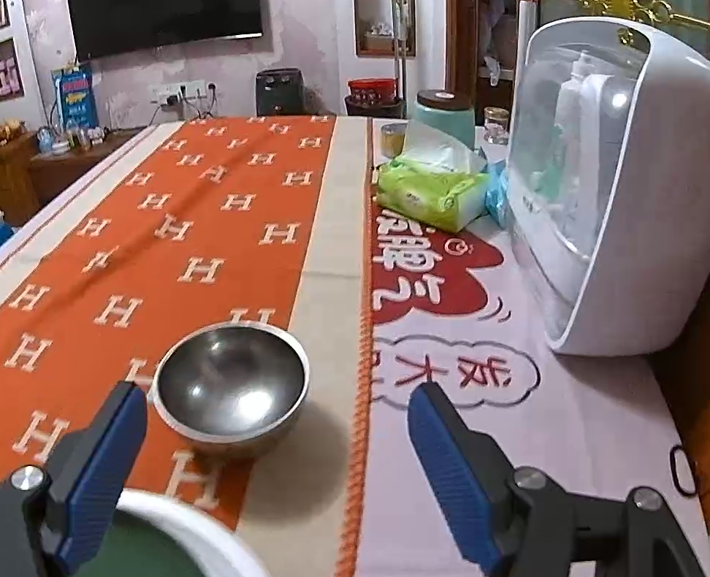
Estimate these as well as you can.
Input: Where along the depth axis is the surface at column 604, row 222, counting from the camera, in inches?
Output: Approximately 11.6 in.
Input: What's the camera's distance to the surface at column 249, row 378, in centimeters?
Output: Approximately 32.1 cm.
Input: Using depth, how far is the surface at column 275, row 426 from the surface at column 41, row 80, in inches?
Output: Approximately 110.6 in.
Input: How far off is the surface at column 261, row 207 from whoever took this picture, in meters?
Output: Approximately 0.618 m.
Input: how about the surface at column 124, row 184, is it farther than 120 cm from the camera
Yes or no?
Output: No.
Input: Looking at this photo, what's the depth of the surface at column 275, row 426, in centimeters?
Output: Approximately 27.1 cm.
